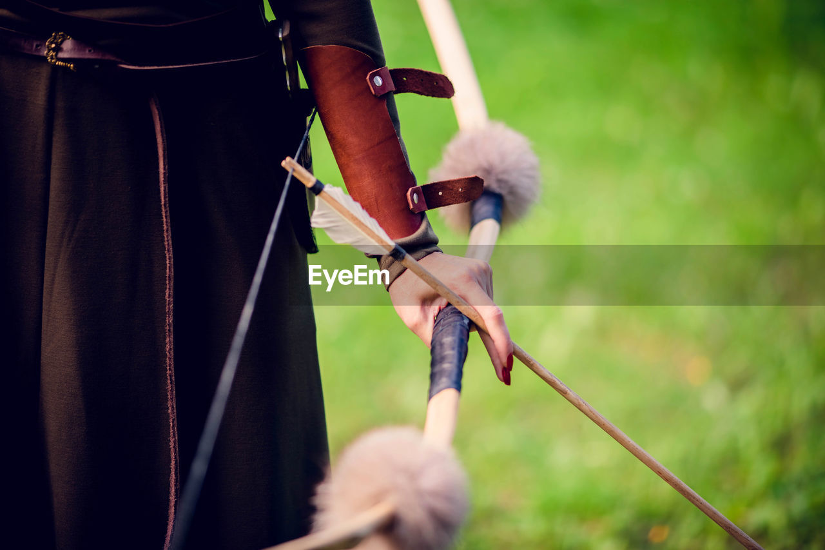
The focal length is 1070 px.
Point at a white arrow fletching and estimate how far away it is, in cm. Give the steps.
Pixel: (345, 226)
Endpoints: (316, 200), (386, 252)
Size in pixels = √((386 − 316)² + (252 − 200)²) = 87 px
True size ≈ 8.5 cm
Distance from the camera = focal length × true size / size in pixels = 1070 × 8.5 / 87 = 104.5 cm
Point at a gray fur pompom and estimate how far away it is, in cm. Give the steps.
Pixel: (397, 481)
Endpoints: (329, 477), (467, 502)
Size in pixels = √((467 − 329)² + (502 − 477)²) = 140 px
True size ≈ 11.5 cm
Distance from the camera = focal length × true size / size in pixels = 1070 × 11.5 / 140 = 87.9 cm
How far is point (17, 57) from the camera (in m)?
1.08
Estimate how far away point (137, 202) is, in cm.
111.2
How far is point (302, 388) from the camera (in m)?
1.24
